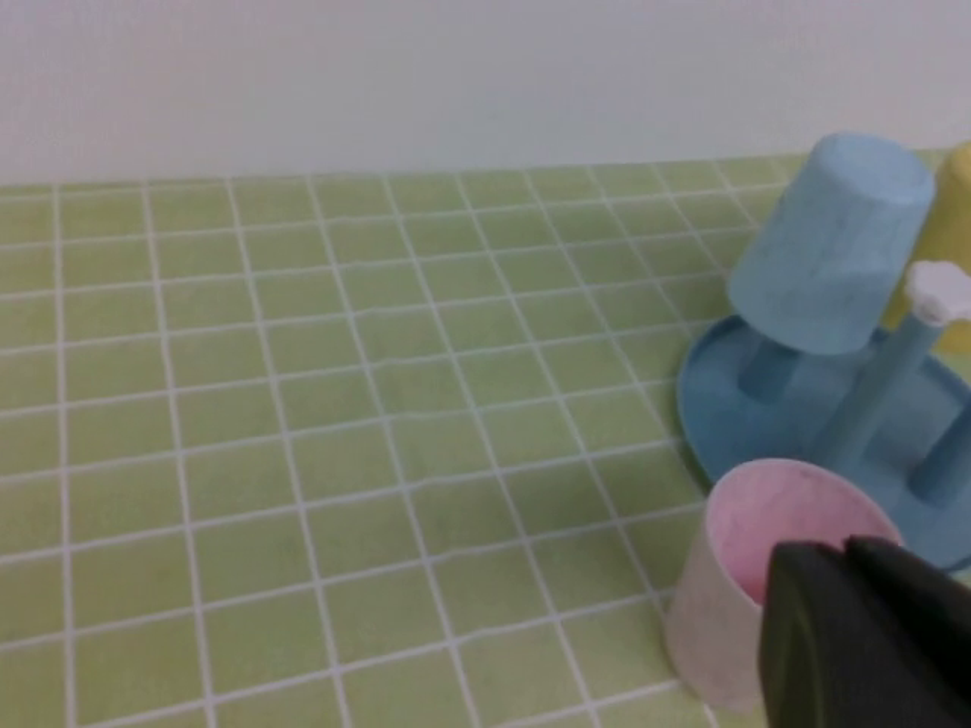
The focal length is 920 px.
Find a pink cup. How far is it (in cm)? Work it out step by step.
Position in the image: (769, 501)
Edge pixels: (673, 665), (839, 478)
Span in pixels = √((839 - 673)² + (665 - 478)²) = 250 px
Real span ≈ 10.4 cm
Distance = focal length · real span / span in pixels = 920 · 10.4 / 250 = 38.3 cm
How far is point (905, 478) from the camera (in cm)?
50.1
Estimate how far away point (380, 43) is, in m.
0.561
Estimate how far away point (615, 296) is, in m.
0.601
